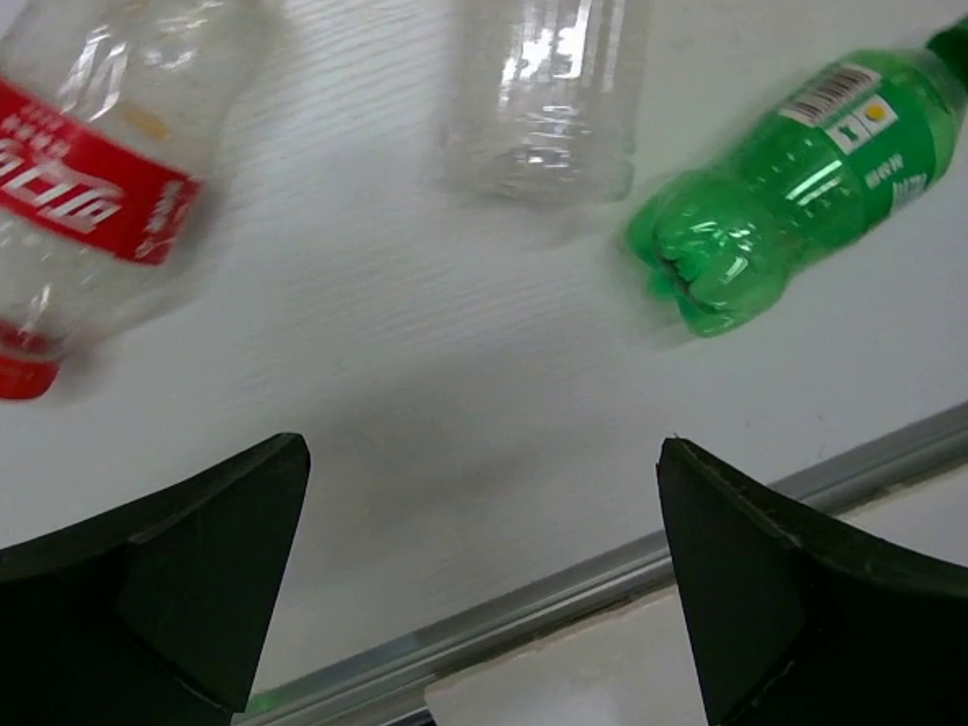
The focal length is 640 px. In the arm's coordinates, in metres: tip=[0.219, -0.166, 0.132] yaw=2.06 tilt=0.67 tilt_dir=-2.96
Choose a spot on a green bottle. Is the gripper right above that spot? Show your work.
Green bottle: pixel (865, 139)
Spot straight below the gripper: (423, 348)
Error right in the picture ~ 0.145 m
Error up in the picture ~ 0.078 m
Picture right, in the arm's axes = (cos(yaw), sin(yaw)) = (cos(2.06), sin(2.06)) = (-0.470, 0.883)
Picture up, in the arm's axes = (-sin(yaw), cos(yaw)) = (-0.883, -0.470)
Move = error right * picture right + error up * picture up = 0.145 * (-0.470, 0.883) + 0.078 * (-0.883, -0.470) = (-0.137, 0.091) m
Target = tip + move = (0.219, -0.166) + (-0.137, 0.091) = (0.082, -0.075) m
Distance to move = sqrt((-0.137)**2 + 0.091**2) = 0.164 m
Lined up (within 0.02 m)? 0.164 >= 0.02, so no
